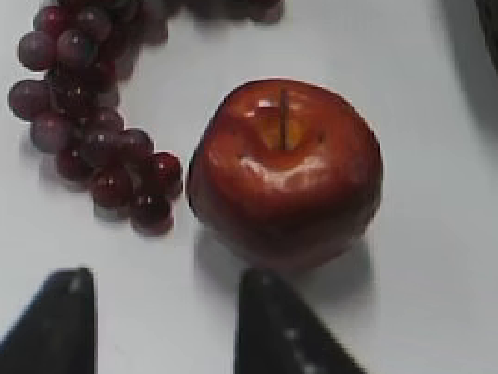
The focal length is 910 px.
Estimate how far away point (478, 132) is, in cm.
42.4
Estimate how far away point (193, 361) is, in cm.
35.2
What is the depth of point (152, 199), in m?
0.39
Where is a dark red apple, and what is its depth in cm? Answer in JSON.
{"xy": [286, 165], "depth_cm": 32.5}
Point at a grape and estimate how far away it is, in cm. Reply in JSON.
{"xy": [26, 93], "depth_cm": 40.1}
